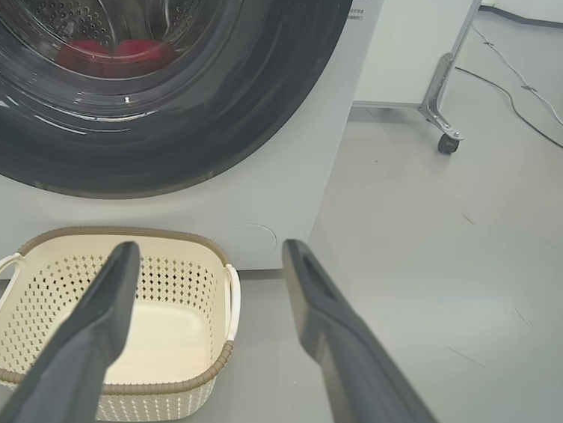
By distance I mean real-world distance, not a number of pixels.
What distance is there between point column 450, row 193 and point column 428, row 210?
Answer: around 0.12 metres
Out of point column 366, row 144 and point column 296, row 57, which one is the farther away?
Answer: point column 366, row 144
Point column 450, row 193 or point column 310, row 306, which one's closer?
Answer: point column 310, row 306
